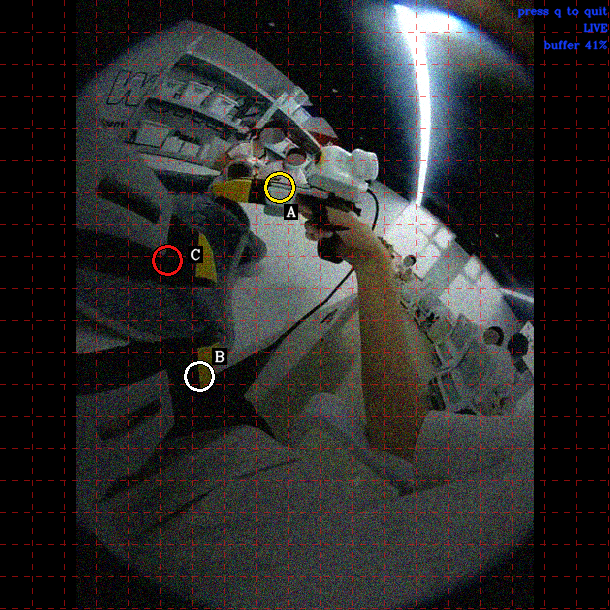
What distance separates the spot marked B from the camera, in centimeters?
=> 8.2 centimetres
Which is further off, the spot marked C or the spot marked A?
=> The spot marked A
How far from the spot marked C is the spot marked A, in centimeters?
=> 16.6 centimetres
